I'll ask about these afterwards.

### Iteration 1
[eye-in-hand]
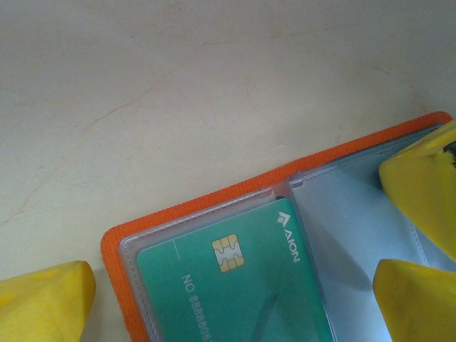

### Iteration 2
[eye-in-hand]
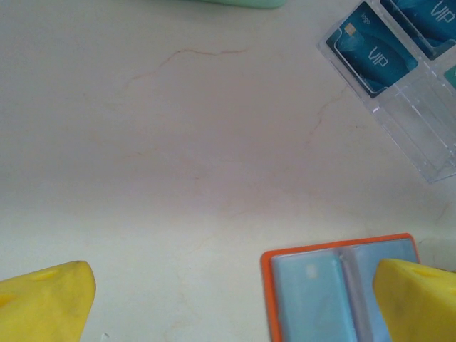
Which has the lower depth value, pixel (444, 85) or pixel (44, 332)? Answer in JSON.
{"answer": "pixel (44, 332)"}
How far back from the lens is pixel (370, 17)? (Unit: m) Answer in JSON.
{"answer_m": 0.282}

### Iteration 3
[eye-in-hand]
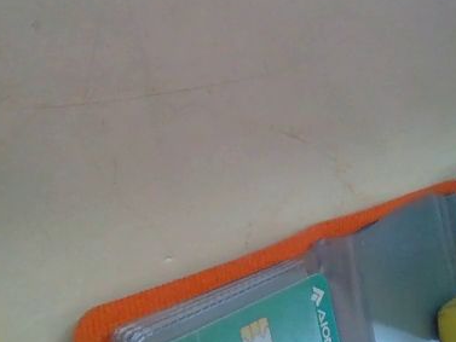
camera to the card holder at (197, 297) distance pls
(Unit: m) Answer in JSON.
{"answer_m": 0.120}

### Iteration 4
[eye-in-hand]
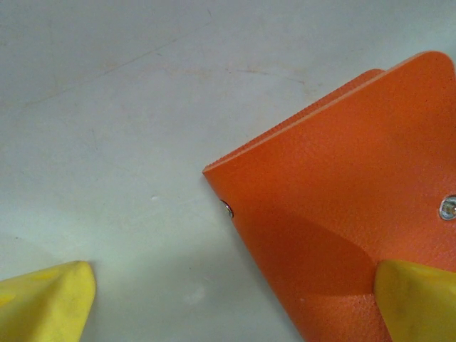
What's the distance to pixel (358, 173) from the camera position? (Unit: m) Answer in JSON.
{"answer_m": 0.083}
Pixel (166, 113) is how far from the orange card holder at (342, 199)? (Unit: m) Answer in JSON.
{"answer_m": 0.061}
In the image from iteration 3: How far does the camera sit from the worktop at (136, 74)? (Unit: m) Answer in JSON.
{"answer_m": 0.119}
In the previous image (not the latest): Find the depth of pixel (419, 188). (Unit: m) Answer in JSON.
{"answer_m": 0.170}

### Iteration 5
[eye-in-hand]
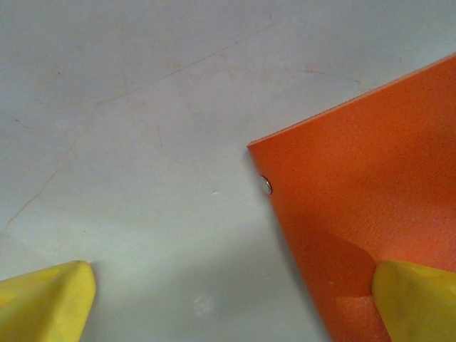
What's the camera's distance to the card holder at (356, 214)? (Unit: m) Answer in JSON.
{"answer_m": 0.089}
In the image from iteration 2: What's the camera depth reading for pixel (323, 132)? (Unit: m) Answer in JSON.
{"answer_m": 0.285}

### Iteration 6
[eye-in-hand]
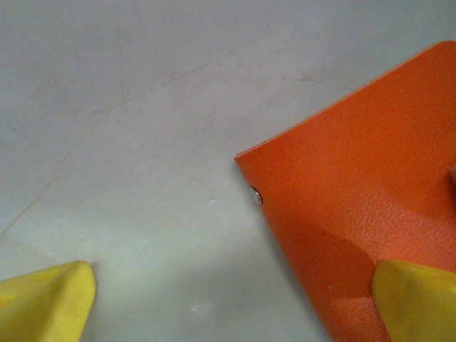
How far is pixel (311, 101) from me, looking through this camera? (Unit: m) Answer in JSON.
{"answer_m": 0.095}
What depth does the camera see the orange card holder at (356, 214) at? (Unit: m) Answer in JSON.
{"answer_m": 0.088}
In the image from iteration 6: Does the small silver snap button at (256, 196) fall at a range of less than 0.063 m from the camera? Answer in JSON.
{"answer": false}
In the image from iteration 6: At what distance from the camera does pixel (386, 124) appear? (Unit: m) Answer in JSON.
{"answer_m": 0.088}
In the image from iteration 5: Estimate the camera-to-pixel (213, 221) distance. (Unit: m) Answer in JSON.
{"answer_m": 0.097}
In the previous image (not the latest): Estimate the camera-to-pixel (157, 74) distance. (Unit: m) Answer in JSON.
{"answer_m": 0.091}
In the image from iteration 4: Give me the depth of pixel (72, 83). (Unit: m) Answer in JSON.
{"answer_m": 0.086}
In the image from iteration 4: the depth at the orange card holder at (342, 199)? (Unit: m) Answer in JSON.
{"answer_m": 0.084}
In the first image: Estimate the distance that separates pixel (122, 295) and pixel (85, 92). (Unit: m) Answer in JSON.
{"answer_m": 0.073}
